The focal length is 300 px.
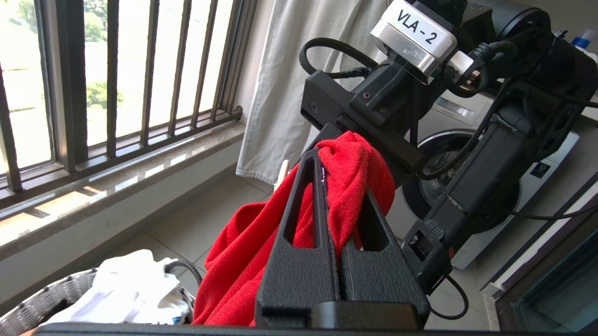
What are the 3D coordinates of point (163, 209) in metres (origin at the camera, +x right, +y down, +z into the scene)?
(-0.558, 0.158, 1.237)

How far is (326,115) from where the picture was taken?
0.886ft

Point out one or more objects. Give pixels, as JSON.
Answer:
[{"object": "washing machine", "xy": [433, 178]}, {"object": "laundry basket", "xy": [32, 303]}]

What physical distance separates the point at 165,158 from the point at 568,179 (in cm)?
172.7

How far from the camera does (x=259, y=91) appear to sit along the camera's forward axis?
0.877 metres

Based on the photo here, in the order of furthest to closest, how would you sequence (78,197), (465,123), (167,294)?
(465,123)
(78,197)
(167,294)

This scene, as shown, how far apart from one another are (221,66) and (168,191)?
1.819 feet

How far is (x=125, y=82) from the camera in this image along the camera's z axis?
0.936 m

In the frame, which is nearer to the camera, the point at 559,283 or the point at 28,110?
the point at 28,110

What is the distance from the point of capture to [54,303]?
2.009 ft

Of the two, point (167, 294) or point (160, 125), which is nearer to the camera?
point (167, 294)

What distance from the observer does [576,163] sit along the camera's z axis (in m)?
1.338

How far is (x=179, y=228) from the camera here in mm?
1261

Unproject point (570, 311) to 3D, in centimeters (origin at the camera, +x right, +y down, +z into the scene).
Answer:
(120.2, 63.2, 136.0)

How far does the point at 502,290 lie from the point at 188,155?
174.5cm

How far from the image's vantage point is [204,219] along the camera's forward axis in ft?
4.440

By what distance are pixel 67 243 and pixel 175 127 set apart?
536 millimetres

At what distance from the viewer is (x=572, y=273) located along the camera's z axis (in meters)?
1.352
